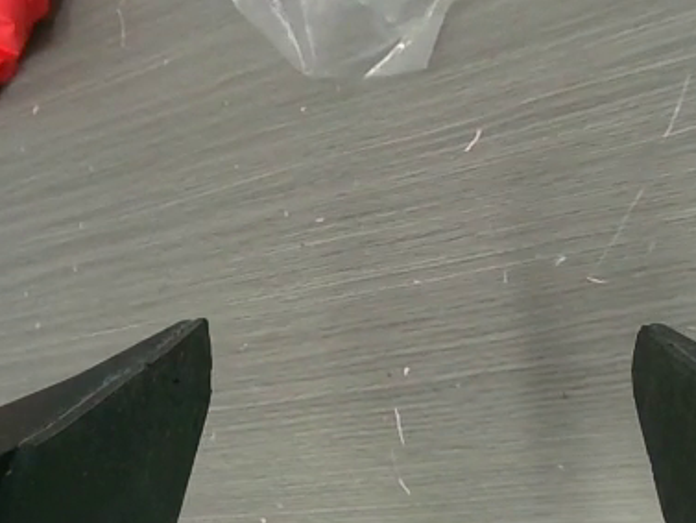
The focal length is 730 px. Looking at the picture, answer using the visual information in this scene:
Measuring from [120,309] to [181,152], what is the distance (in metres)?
0.096

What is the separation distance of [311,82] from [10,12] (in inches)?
8.14

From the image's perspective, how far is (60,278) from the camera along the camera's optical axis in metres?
0.461

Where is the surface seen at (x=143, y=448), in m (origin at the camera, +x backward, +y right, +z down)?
(-0.121, -0.032, 0.030)

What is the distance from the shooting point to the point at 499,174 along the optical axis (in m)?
0.328

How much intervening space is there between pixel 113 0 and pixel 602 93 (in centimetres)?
33.2

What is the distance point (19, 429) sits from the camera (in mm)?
96

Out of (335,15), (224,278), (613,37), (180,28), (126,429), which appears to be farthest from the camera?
(180,28)

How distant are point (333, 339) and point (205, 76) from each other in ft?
0.594

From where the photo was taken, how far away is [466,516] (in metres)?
0.306

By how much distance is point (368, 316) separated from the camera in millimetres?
349

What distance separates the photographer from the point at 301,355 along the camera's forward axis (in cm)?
36.3

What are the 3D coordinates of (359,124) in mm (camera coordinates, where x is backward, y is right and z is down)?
(-372, 6, -70)

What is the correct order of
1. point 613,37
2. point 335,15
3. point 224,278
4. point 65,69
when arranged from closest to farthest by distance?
point 613,37 < point 335,15 < point 224,278 < point 65,69

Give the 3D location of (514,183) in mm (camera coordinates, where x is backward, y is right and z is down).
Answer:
(-324, 76, -35)

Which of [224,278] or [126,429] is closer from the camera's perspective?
[126,429]

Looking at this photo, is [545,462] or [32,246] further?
[32,246]

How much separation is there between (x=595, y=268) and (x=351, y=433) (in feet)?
0.443

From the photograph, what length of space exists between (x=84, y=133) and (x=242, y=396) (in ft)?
0.695

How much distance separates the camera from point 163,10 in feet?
1.517

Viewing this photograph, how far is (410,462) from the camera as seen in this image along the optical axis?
32.3 centimetres

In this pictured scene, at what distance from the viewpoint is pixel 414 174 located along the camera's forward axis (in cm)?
35.0
